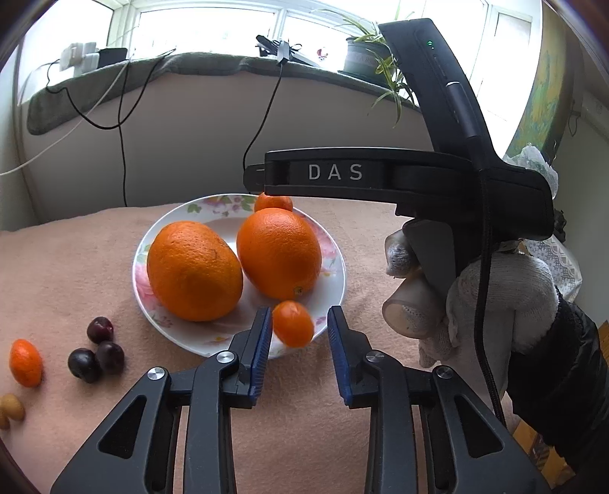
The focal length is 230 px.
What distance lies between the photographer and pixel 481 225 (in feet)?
0.22

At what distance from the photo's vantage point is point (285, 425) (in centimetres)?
12.3

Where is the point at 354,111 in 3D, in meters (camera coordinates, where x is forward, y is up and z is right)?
(0.410, 0.293, 0.112)

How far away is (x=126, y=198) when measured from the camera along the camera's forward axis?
13.32 inches

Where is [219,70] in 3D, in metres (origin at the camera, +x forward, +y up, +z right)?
(0.270, 0.287, -0.127)

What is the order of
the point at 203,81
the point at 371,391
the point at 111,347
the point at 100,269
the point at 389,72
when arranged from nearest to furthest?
the point at 371,391, the point at 111,347, the point at 100,269, the point at 203,81, the point at 389,72

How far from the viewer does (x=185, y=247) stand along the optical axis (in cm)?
12.5

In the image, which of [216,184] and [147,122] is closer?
[147,122]

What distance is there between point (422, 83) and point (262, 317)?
0.13 m

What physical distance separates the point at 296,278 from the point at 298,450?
0.395 feet

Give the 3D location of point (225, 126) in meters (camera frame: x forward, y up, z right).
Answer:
(0.341, 0.214, -0.126)

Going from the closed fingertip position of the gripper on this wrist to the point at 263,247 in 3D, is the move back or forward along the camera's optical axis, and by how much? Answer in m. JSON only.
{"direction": "forward", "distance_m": 0.030}

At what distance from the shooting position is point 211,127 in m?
0.33

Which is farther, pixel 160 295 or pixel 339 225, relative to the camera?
pixel 339 225

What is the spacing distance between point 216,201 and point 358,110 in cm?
36.8

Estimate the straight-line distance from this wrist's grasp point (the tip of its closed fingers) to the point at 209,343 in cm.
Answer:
6.1

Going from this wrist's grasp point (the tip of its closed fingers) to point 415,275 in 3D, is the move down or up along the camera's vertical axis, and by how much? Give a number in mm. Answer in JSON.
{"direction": "up", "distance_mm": 24}

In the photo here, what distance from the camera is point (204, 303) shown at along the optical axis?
12.9 centimetres

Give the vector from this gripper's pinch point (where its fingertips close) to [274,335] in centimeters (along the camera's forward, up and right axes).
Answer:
(2.0, -2.1, -1.7)

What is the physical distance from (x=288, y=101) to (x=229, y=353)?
411mm

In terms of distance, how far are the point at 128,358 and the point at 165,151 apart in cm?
33.3

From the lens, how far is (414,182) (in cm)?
6.6

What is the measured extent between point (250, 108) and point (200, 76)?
10.7 centimetres

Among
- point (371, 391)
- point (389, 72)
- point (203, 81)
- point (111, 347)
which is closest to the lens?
point (371, 391)

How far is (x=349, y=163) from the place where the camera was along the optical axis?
75mm

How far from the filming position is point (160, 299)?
0.414 ft
